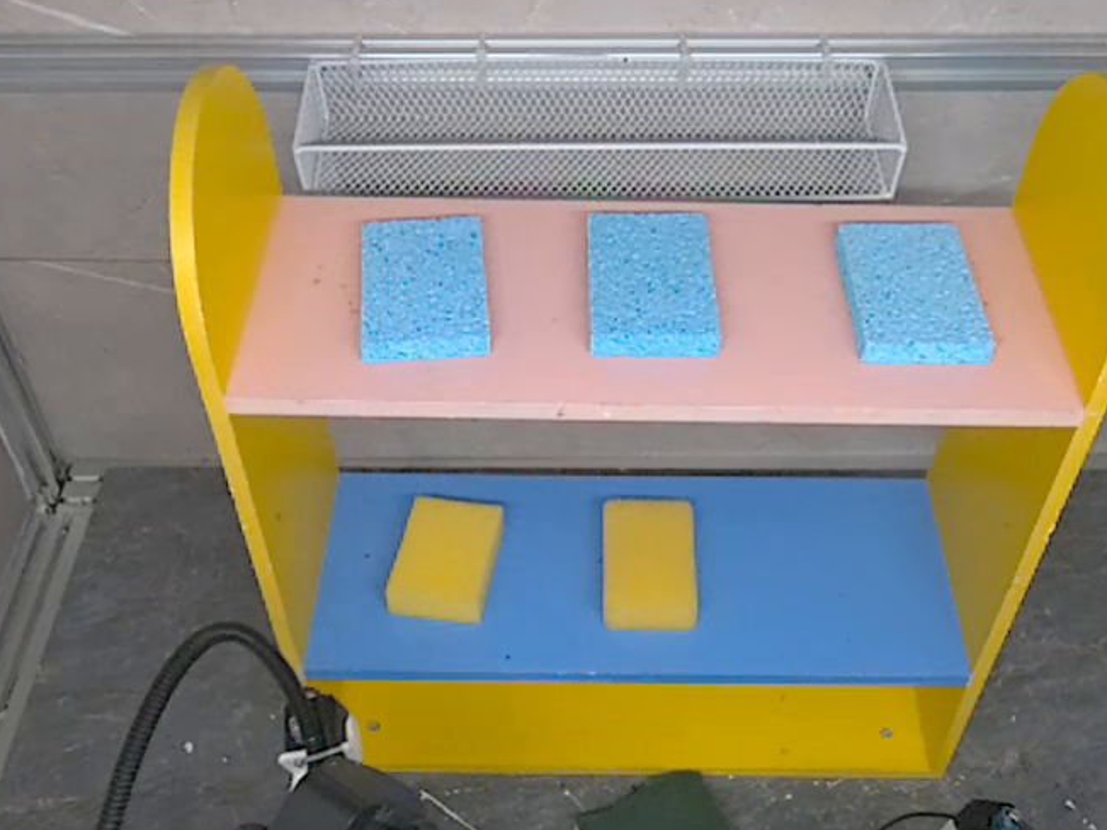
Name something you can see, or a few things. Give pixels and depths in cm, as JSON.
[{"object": "yellow rectangular sponge", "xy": [650, 555], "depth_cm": 94.9}]
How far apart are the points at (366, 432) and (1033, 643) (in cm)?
67.0
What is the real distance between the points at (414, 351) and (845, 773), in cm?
51.3
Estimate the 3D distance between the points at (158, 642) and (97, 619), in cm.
6.6
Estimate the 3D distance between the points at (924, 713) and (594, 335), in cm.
49.5
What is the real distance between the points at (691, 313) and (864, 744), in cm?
43.9
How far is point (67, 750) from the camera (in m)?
1.030
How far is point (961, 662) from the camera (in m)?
0.898
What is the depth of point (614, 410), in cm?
70.5
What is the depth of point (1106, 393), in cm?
68.8
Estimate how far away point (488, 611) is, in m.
0.935
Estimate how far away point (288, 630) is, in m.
0.862
